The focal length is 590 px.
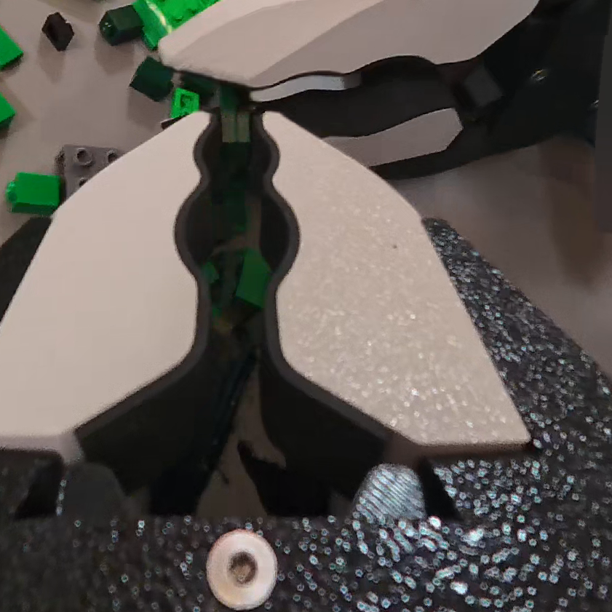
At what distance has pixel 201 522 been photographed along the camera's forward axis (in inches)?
2.30

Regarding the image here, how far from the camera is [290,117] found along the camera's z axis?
15.1cm

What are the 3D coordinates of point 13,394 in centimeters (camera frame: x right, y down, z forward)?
(-3.4, 0.9, 6.8)

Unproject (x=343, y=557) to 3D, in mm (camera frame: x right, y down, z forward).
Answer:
(2, 20, 58)

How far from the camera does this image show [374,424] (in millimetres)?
72

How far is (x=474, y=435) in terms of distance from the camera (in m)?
0.07

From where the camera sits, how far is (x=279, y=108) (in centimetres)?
15.1

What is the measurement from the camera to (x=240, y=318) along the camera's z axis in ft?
0.56

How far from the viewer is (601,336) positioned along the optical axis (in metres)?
0.29

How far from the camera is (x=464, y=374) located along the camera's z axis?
0.08 meters

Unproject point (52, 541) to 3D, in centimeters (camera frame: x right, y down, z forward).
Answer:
(-2.3, 1.9, 5.5)

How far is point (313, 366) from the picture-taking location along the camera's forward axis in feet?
0.25
